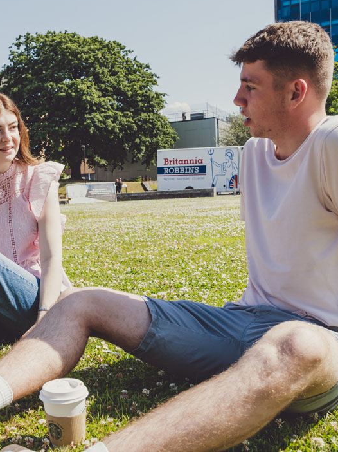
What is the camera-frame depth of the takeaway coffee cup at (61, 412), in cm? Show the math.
Edges: (63, 378), (63, 446)
Actual span across the line of sight ≈ 30.9 cm
Span in the image = 446 - 378 = 68 px
Focal length ≈ 490 px
Depth = focal length × actual span / span in the image = 490 × 30.9 / 68 = 222.7 cm
